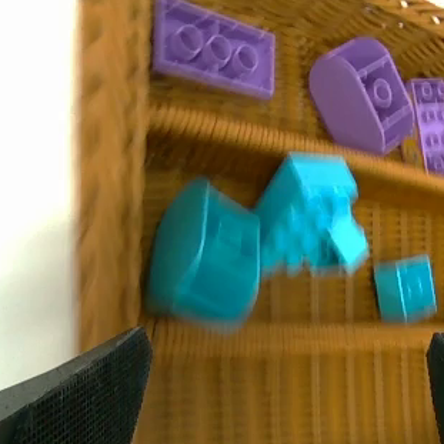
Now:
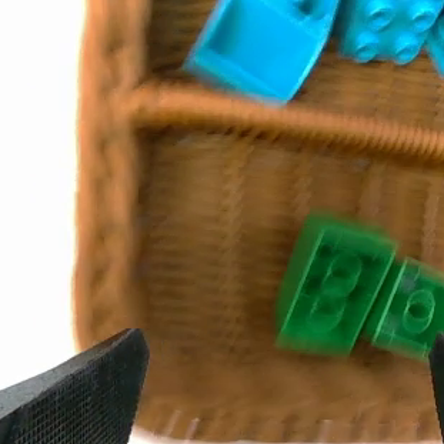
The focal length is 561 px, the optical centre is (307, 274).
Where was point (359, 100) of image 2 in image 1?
[259, 295]
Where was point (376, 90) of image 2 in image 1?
[270, 287]
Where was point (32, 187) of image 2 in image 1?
hidden
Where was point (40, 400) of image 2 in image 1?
on the gripper
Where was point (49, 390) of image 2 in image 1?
on the gripper
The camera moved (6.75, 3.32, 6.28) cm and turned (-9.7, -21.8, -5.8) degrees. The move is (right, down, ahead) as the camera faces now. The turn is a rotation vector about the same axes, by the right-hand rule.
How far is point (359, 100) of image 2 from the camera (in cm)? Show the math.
In image 1: (259, 295)
Lens distortion: small
With the camera's turn undone = (259, 295) rotated by (9.7, 21.8, 5.8) degrees = (481, 204)
Parallax in x = 481 - 359 = 122 px
Pixels from centre = 481 - 307 = 174 px
Depth = (focal length * move right - pixels from centre * move ahead) / parallax = (561 * 6.75 - 174 * 6.28) / 122 = (3786.75 - 1092.72) / 122 = 2694.03 / 122 = 22.1 cm
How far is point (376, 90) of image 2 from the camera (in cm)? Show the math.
In image 1: (270, 287)
Lens distortion: small
With the camera's turn undone = (270, 287) rotated by (9.7, 21.8, 5.8) degrees = (494, 196)
Parallax in x = 494 - 376 = 118 px
Pixels from centre = 494 - 307 = 187 px
Depth = (focal length * move right - pixels from centre * move ahead) / parallax = (561 * 6.75 - 187 * 6.28) / 118 = (3786.75 - 1174.36) / 118 = 2612.39 / 118 = 22.1 cm
